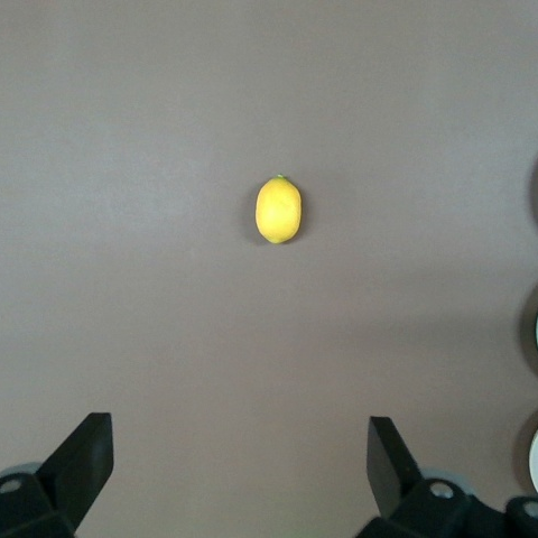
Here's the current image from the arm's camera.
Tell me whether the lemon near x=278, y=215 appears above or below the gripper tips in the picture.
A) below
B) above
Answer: B
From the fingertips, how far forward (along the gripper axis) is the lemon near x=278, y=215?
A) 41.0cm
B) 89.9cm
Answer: A
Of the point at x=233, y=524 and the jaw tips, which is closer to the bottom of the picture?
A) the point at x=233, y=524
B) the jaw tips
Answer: A
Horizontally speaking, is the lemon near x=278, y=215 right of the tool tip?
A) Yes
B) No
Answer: A
